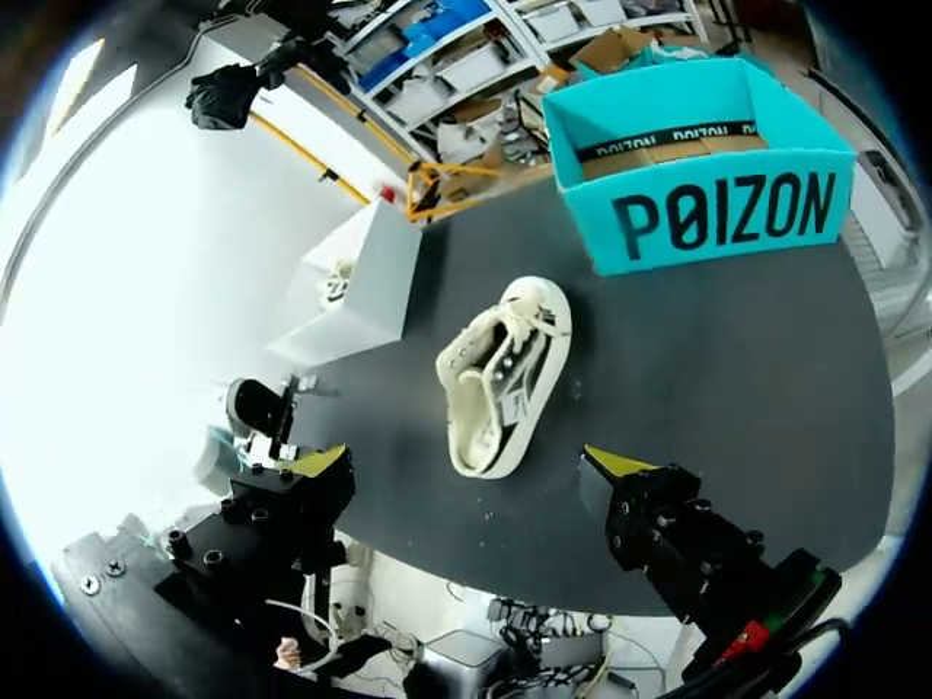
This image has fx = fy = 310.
Operator: Does the shoe at 500,370 have a width larger than 80 mm? Answer yes or no.
Robot: yes
Operator: The teal shoebox at 690,160 is how far from the shoe at 500,370? Use a full sentence.
Robot: Going straight from the shoe at 500,370 to the teal shoebox at 690,160 covers 287 mm.
